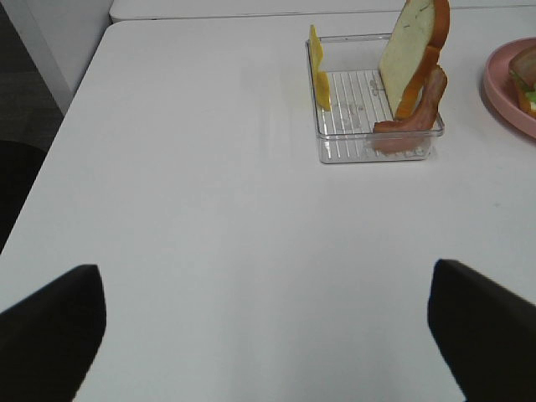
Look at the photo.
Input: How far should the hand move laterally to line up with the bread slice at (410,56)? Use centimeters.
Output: 17.2 cm right, approximately.
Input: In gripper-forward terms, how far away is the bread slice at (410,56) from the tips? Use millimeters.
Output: Something like 396 mm.
